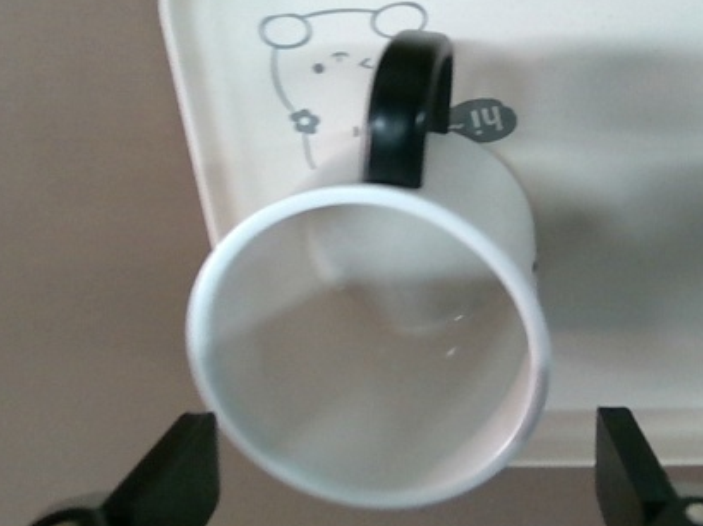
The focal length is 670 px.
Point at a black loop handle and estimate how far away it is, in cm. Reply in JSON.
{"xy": [414, 81], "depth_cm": 16.7}
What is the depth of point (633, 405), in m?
0.266
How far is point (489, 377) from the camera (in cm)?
21.6
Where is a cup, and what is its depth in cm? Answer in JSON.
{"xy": [367, 334], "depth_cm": 25.0}
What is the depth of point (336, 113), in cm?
24.2
